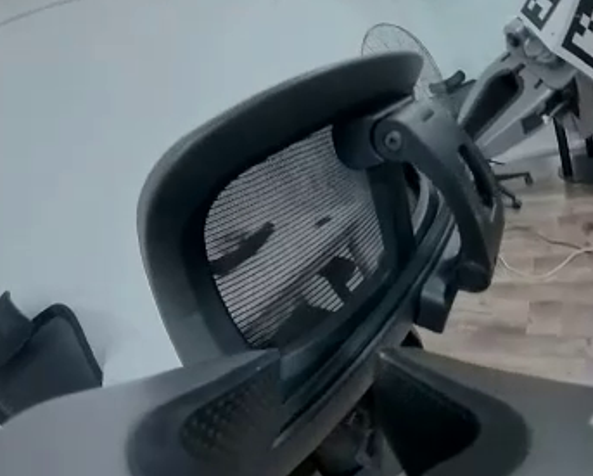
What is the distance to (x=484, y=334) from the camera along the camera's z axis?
1.02 meters

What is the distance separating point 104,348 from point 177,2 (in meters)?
1.68

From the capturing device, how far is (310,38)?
63.65 inches

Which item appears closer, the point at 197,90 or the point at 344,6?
the point at 197,90

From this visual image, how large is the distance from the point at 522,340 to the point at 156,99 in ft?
6.35

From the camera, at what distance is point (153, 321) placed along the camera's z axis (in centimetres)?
97.5

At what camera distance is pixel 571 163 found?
4.414 ft

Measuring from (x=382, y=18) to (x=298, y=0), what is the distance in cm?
120.0

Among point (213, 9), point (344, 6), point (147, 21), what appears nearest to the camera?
point (147, 21)

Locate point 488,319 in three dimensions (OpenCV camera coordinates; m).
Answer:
(0.947, 0.427, 1.075)

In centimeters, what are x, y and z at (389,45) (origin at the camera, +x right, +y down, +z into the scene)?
(53.5, -115.8, 126.7)

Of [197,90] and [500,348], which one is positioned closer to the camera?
[500,348]

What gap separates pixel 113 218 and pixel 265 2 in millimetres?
1665

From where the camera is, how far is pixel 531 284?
1031 mm

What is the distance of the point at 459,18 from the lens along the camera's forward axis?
1.76 metres

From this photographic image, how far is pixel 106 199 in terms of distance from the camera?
0.91 meters

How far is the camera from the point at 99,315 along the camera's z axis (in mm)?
864

